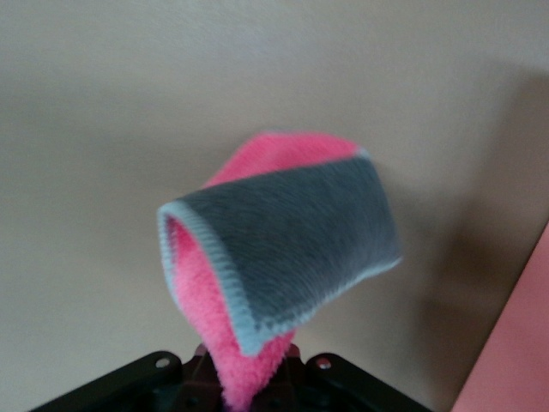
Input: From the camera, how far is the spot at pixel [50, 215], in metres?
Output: 0.282 m
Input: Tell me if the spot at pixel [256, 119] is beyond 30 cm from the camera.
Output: No
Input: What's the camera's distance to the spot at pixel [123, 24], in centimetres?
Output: 23.0 cm
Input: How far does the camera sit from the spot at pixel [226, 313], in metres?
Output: 0.157 m
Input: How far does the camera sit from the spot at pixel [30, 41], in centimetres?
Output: 24.3 cm
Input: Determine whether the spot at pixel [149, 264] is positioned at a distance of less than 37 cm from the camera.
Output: Yes
